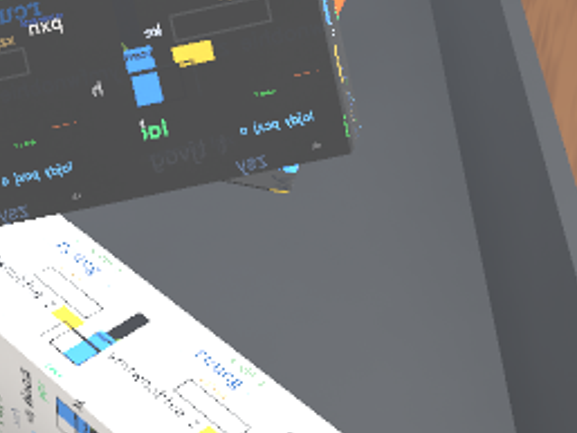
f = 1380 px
Which is closer to where the photo was taken from, point column 37, row 77 or point column 497, row 189?
point column 37, row 77
Which is closer to where the photo was taken from, point column 95, row 216 or point column 225, row 378?
point column 225, row 378
Which is closer to where the photo was taken from, point column 551, row 333 or point column 340, row 225?
point column 551, row 333
How far is point column 497, row 189 to point column 95, row 216 (inches)?
5.2 in
